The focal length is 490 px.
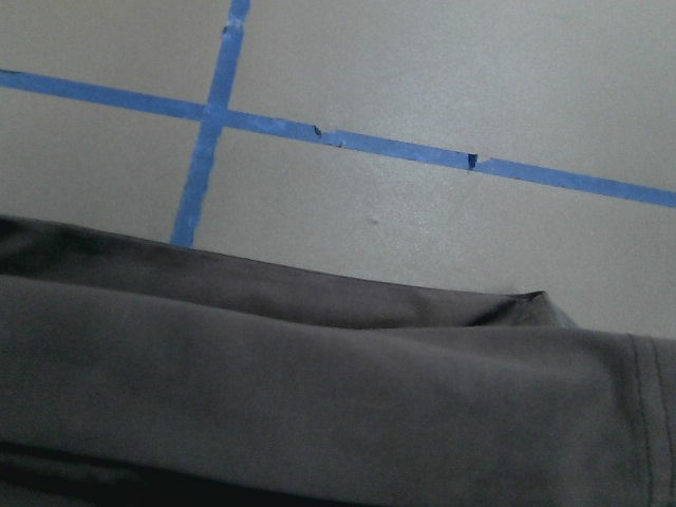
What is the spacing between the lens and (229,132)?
23.0cm

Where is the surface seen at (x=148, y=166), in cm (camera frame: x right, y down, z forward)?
(-8.4, -3.8, 21.6)

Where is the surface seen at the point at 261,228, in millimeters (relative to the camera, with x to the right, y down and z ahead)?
(-34, -10, 214)

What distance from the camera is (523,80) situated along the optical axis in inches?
10.96

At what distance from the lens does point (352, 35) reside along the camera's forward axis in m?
0.27

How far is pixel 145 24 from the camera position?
247mm

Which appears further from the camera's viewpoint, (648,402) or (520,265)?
(520,265)

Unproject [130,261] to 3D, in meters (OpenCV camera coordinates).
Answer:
(-0.084, 0.004, 0.196)

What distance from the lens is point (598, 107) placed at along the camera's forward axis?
0.920 feet

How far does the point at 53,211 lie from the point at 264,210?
0.09 m

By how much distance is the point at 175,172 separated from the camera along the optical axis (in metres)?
0.22

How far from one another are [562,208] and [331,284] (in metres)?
0.13

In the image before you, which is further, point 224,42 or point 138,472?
point 224,42

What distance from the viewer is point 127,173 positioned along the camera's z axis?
21.3 cm

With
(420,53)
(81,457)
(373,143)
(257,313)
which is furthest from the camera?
(420,53)

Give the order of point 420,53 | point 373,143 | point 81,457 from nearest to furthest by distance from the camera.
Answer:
point 81,457
point 373,143
point 420,53

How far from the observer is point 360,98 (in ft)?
0.83

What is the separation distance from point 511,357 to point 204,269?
12.6 cm

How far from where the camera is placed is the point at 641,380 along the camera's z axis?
0.17 m

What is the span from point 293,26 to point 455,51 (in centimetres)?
9.3

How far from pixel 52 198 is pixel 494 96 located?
0.736ft

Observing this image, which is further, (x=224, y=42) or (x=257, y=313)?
(x=224, y=42)

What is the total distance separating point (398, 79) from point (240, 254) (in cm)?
13.1
